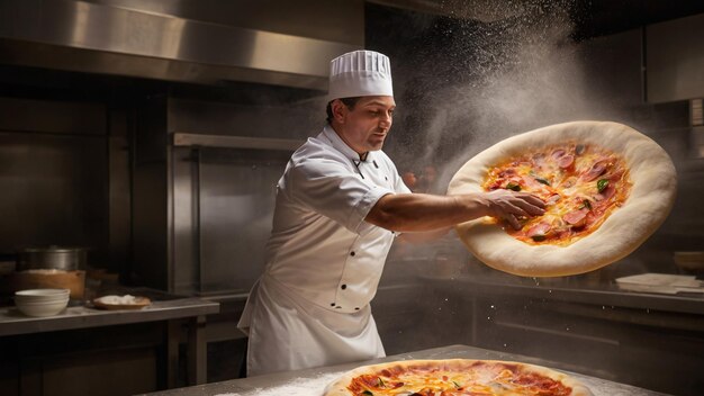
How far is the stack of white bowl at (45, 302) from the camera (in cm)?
292.4
